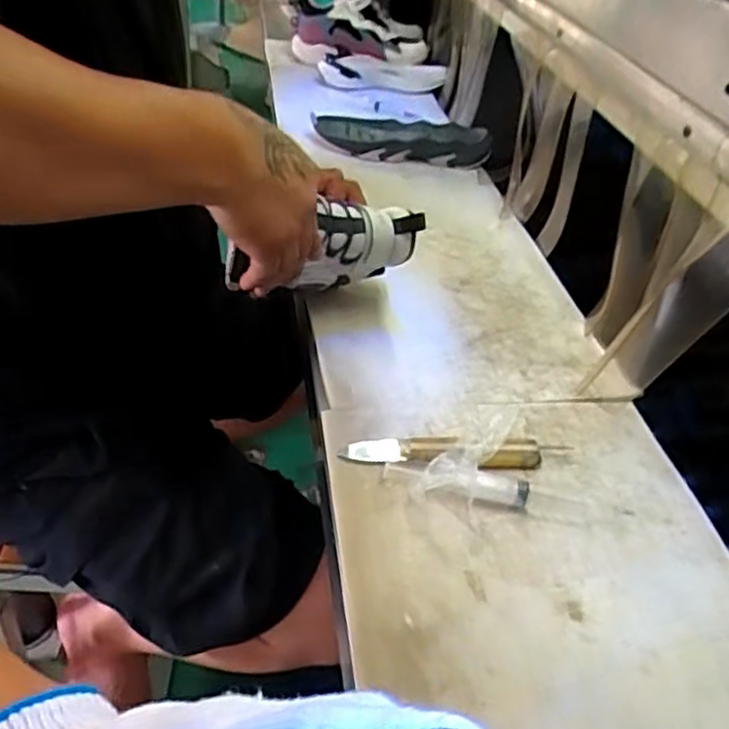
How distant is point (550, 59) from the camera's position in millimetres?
889

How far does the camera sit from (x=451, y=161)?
111.5cm

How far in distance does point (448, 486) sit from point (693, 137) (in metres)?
0.36

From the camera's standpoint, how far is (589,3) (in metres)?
0.82

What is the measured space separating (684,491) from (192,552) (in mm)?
444

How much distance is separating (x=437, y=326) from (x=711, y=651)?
38.9 cm

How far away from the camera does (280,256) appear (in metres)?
0.55

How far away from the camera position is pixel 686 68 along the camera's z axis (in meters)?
0.62

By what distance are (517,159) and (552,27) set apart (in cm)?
17.0

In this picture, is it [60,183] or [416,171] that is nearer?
[60,183]

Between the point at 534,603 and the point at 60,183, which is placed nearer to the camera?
the point at 60,183

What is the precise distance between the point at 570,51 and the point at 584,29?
0.05 metres

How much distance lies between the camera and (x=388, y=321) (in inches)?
29.25

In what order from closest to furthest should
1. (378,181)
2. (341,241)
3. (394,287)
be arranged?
(341,241), (394,287), (378,181)

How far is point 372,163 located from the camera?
3.645 ft

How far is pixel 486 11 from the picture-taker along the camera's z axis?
3.737 ft

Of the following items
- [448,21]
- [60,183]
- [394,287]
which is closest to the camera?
[60,183]

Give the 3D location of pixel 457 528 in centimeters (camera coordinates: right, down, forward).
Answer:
(7.0, 12.4, 53.5)

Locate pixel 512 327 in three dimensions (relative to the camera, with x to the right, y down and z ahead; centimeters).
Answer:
(16.2, -4.0, 77.7)

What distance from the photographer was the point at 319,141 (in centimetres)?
112.7

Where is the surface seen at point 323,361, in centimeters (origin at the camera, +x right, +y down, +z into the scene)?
(-4.0, -0.3, 68.7)

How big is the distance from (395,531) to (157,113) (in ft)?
1.09

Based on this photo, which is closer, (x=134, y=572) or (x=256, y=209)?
(x=256, y=209)
